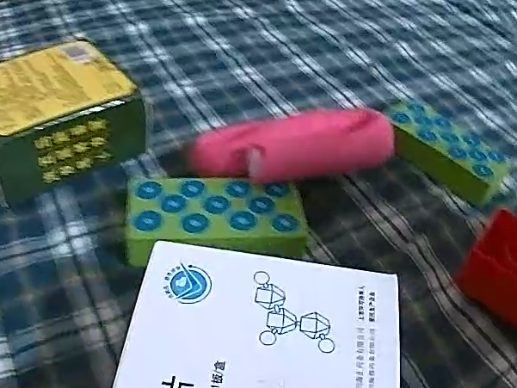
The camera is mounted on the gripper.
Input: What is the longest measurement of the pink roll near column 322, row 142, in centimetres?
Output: 8.0
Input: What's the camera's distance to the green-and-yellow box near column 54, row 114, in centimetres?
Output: 18.2
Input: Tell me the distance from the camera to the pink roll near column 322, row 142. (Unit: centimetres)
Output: 18.9
